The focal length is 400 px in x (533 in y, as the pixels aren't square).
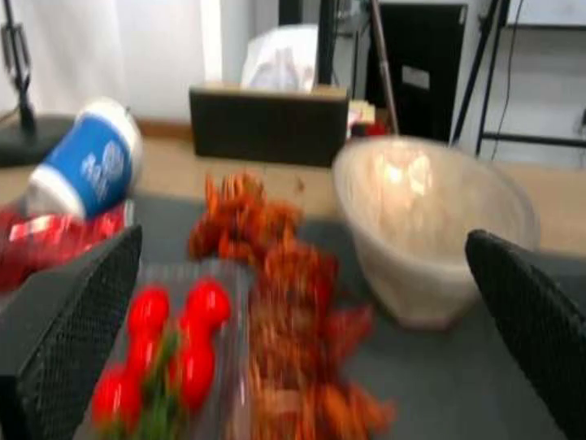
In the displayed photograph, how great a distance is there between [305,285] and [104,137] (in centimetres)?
26.5

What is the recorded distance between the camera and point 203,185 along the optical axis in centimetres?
52.0

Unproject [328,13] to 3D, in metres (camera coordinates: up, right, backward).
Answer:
(0.483, 0.110, -1.235)

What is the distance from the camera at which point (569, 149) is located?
8.423ft

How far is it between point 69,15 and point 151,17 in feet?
0.684

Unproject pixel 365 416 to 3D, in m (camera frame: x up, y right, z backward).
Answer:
(-0.081, 0.039, -0.216)

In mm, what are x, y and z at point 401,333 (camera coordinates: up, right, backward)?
(-65, 82, -305)

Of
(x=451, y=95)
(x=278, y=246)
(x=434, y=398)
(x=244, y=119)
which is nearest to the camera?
(x=434, y=398)

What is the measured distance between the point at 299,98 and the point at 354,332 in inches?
13.25

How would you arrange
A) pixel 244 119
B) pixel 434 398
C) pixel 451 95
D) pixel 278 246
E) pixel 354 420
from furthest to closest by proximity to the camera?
pixel 451 95, pixel 244 119, pixel 278 246, pixel 434 398, pixel 354 420

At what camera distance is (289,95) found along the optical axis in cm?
54.9

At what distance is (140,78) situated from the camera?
2.206ft

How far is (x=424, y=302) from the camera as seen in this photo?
0.920 feet

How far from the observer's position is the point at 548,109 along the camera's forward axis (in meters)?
2.527

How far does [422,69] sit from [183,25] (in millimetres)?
2297

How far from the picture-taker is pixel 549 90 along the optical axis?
8.166 feet

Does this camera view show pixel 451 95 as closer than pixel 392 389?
No

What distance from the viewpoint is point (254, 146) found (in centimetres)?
58.0

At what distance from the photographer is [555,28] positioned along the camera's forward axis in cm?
223.4

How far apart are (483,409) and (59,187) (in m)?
0.382

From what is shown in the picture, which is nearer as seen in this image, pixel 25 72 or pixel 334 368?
pixel 334 368

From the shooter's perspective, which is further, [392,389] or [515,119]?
[515,119]

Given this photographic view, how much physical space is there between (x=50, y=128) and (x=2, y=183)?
13.3cm
